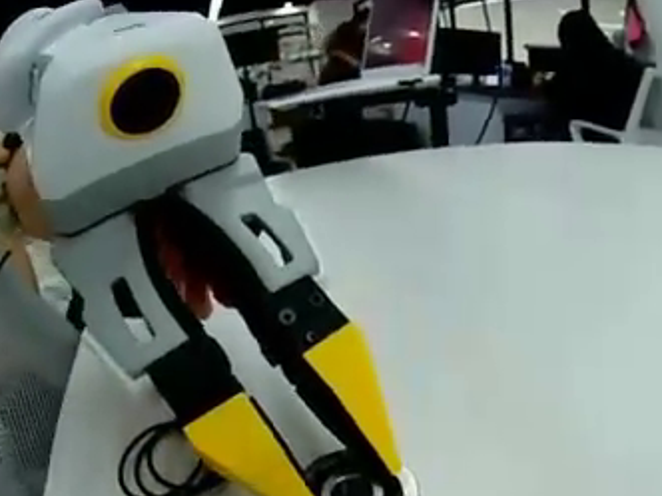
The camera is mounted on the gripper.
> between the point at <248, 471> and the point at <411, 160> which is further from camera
point at <411, 160>
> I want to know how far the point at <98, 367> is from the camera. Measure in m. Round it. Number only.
0.23
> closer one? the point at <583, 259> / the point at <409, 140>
point at <583, 259>
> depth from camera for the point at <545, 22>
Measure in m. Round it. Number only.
2.77
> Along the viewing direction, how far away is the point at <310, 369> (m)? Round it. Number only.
0.12
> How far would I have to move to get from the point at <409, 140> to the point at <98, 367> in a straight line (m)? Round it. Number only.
2.25
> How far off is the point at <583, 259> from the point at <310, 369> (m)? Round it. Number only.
0.24
